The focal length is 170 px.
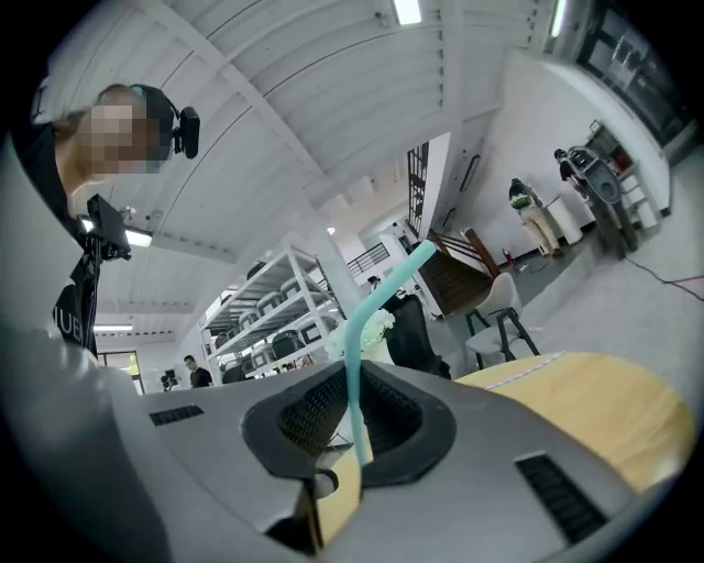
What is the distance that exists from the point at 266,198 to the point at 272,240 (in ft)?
1.946

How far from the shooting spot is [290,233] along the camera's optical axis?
2.243 m

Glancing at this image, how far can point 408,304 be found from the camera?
115.2 centimetres

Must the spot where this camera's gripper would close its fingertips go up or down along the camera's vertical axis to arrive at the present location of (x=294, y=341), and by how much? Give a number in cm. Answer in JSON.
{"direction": "down", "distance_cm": 53.9}

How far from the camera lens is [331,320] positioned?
1.499 meters

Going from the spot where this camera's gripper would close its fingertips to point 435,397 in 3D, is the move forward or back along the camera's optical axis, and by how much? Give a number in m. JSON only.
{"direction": "back", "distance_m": 0.043}

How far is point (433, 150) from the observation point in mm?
2372

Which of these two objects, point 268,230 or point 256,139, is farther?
point 268,230

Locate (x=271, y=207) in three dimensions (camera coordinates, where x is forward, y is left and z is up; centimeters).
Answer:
(203.6, 113.7, 100.7)

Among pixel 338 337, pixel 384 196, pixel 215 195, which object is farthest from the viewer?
pixel 384 196

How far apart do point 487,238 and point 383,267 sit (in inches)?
158.12

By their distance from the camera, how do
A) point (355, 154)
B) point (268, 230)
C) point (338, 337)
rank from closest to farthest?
point (338, 337) < point (355, 154) < point (268, 230)

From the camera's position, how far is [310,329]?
1398mm

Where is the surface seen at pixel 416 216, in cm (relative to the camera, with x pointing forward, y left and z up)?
(570.3, -230.5, 238.6)

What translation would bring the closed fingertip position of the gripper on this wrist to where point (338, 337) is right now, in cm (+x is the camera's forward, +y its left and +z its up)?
(20.5, 2.3, -5.7)

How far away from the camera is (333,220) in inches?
269.31

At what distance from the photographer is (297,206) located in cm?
204.9

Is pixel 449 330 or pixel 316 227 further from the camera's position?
pixel 449 330

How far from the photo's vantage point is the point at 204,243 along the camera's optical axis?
186.9cm

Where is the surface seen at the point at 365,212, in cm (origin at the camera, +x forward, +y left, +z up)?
(675.1, -50.0, 288.3)

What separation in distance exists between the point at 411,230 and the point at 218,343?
23.407ft

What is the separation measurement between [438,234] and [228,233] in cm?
512.6

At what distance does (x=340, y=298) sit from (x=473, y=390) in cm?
166.1

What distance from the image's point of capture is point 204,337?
4070 mm

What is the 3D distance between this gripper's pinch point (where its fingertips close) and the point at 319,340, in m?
1.269

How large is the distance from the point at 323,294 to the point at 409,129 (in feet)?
7.716

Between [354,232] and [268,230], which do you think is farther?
[354,232]
